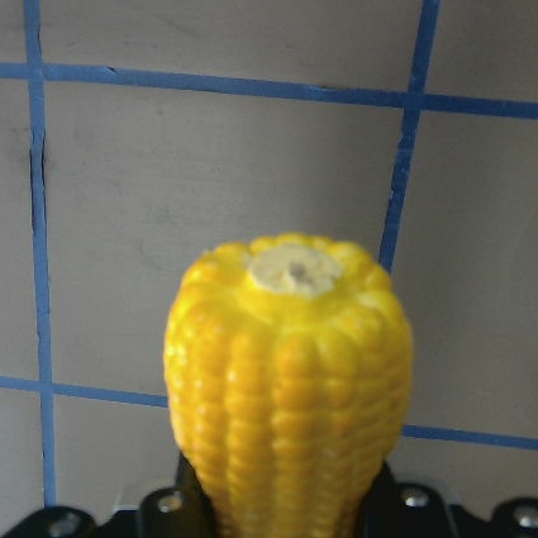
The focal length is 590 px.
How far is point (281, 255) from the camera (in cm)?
11.0
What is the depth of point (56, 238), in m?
0.41
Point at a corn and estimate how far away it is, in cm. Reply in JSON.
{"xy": [290, 344], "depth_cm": 9.6}
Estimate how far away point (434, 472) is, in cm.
44.5
